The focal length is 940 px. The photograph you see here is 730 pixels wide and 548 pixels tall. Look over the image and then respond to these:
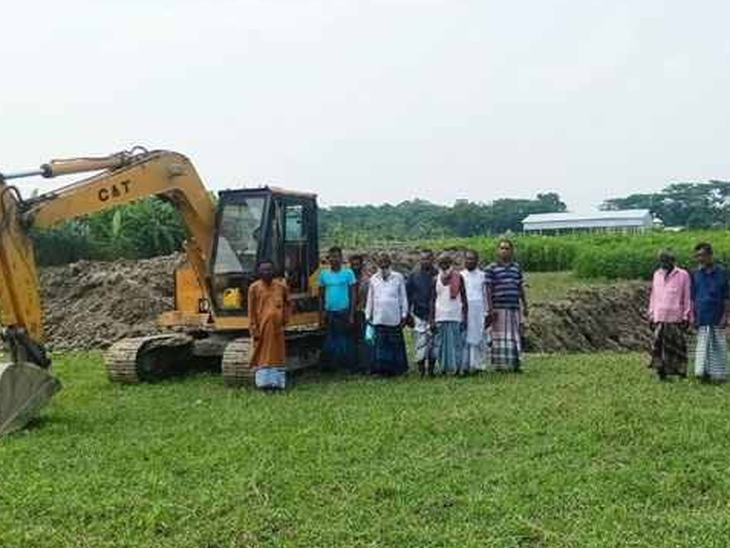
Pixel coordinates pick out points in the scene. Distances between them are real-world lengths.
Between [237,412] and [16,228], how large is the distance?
284cm

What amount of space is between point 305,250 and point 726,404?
5683 millimetres

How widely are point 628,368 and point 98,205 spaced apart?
6990 millimetres

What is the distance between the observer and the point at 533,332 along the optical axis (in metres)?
17.9

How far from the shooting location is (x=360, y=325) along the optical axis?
12643mm

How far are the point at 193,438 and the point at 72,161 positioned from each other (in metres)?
3.68

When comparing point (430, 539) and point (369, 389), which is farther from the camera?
point (369, 389)

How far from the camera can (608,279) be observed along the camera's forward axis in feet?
96.0

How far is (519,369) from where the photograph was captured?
12.3 m

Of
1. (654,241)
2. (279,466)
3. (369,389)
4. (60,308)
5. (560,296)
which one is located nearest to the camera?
(279,466)

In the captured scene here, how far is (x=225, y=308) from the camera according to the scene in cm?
1183

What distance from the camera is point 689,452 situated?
7.25m

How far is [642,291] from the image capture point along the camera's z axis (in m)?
26.6

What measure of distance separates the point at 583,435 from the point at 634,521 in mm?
2185

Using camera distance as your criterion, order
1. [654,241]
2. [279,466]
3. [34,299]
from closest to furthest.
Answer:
[279,466], [34,299], [654,241]

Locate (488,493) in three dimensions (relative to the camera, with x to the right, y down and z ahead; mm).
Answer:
(830, 1472, 6310)

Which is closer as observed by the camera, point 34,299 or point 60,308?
point 34,299

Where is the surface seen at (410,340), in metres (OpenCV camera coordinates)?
(0.82, 1.19, 16.81)

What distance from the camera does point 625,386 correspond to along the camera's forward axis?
10566 mm

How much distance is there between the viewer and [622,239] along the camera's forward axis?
38.0m

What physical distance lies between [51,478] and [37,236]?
27.2 meters

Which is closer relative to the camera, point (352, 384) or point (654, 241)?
point (352, 384)

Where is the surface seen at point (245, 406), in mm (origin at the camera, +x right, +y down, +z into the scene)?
(-1262, 1400, 9877)
